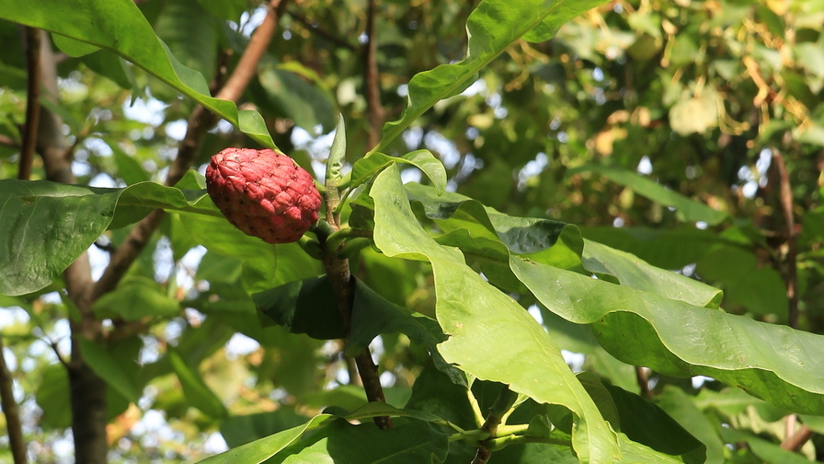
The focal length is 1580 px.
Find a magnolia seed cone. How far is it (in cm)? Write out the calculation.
Pixel: (263, 193)
Edge pixels: (209, 165), (315, 222)
Span in the image = √((315 − 209)² + (222 − 165)²) = 120 px
Physical span ≈ 8.3 cm
Depth = focal length × physical span ÷ span in the image = 1580 × 8.3 ÷ 120 = 109.3 cm
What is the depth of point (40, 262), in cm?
107.5
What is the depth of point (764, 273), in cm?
201.7
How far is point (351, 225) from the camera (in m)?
1.15
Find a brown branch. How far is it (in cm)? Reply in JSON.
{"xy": [17, 449], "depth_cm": 155.6}
